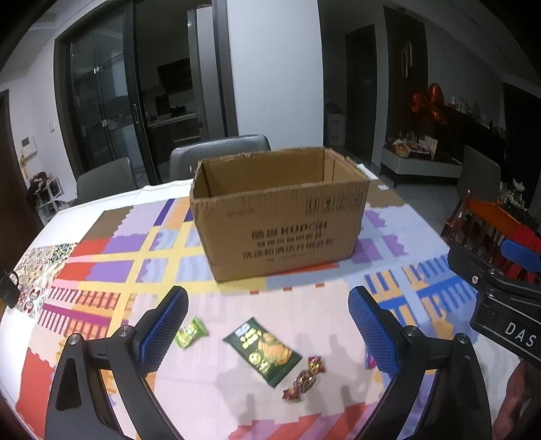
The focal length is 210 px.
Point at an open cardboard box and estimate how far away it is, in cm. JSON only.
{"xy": [281, 217], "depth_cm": 25.6}
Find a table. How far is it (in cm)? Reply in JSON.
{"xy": [101, 203], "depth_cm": 63.3}
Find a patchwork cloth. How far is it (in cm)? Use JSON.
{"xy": [111, 257], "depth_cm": 37.8}
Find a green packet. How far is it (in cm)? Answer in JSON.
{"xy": [262, 350], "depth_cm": 22.0}
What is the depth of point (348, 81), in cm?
259.3
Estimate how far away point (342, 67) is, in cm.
253.6
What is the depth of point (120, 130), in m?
1.29
